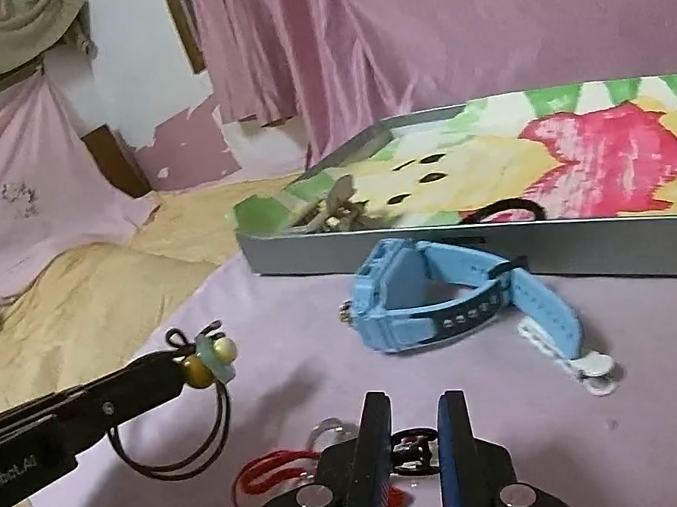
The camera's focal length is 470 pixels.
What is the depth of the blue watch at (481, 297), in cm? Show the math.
Real size: about 9.1 cm
Edges: (352, 293), (564, 301)
Size in the image = sqrt((564 - 352)^2 + (301 - 293)^2) = 212 px
Distance = focal length * real size / size in the image = 470 * 9.1 / 212 = 20.2 cm
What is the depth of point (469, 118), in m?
0.437
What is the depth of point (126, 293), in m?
1.160
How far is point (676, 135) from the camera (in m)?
0.308
